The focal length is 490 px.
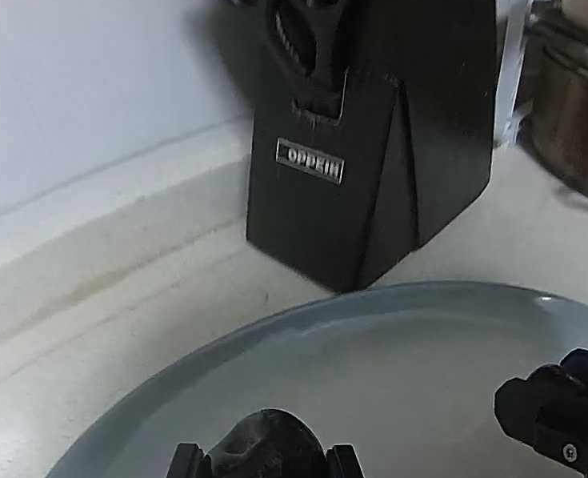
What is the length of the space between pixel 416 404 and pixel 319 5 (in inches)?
6.70

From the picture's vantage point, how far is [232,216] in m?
0.313

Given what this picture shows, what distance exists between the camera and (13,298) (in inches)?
9.20

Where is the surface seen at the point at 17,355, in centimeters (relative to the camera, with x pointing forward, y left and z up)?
(22.7, 14.8, -5.7)

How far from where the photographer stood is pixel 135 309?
25.8 cm

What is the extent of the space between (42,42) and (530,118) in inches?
16.18

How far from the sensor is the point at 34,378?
0.216m

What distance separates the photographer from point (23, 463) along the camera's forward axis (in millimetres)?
176

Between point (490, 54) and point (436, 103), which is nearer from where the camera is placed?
point (436, 103)

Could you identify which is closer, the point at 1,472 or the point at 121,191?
the point at 1,472

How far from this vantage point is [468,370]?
21.4 centimetres

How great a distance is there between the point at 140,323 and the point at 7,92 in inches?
5.47

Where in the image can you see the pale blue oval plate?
(430,327)

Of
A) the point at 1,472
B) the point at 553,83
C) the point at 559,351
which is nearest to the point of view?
the point at 1,472

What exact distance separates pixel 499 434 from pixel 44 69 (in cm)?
26.9

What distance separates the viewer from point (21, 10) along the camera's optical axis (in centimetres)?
18.6

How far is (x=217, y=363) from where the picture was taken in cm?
19.7

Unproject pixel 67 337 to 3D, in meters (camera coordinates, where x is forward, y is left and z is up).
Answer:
(0.240, 0.121, -0.049)
